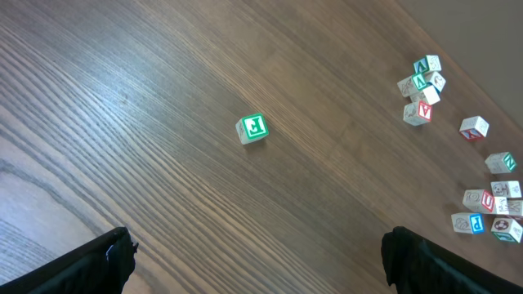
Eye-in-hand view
The distance separating the green-printed cube at pixel (x=251, y=126) from the fingertips is 24 cm.
